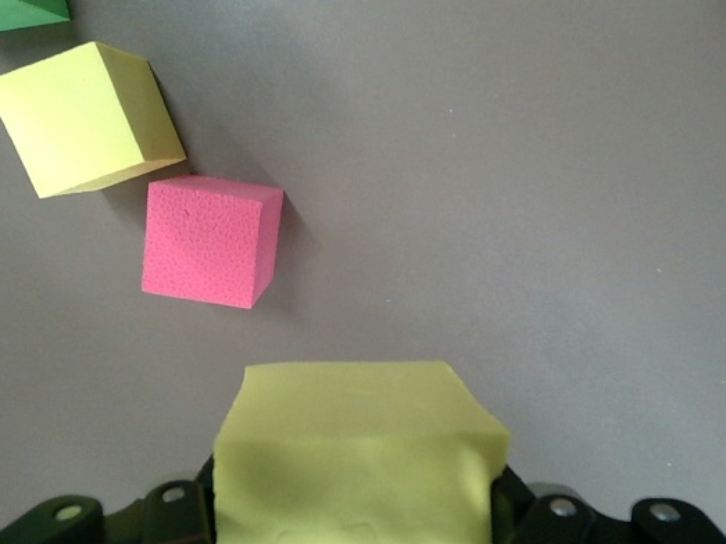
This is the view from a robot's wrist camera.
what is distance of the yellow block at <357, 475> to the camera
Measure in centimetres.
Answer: 11.4
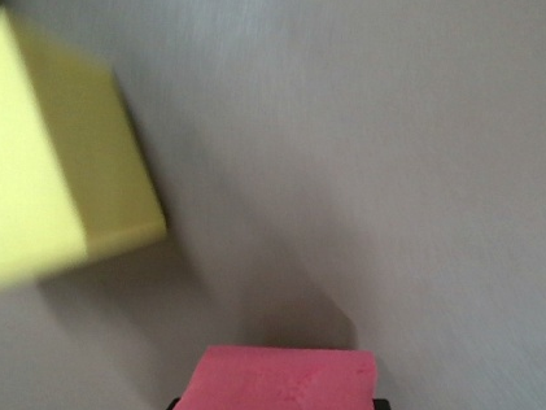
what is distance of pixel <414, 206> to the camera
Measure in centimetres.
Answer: 18.3
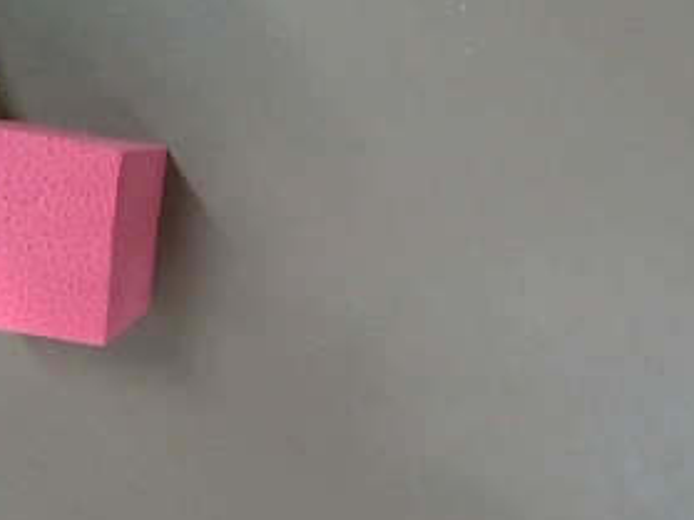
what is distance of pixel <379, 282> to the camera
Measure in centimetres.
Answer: 35.8
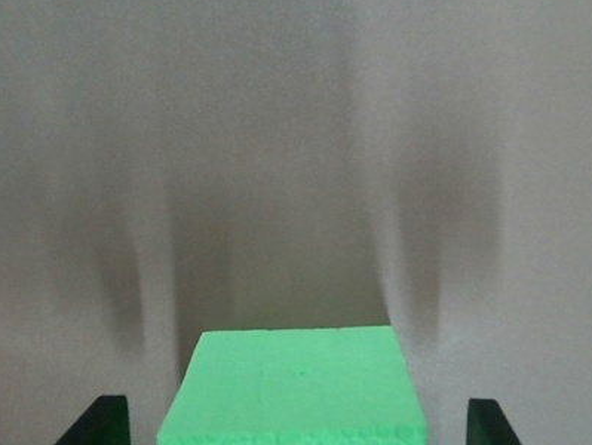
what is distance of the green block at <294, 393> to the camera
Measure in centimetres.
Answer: 13.1
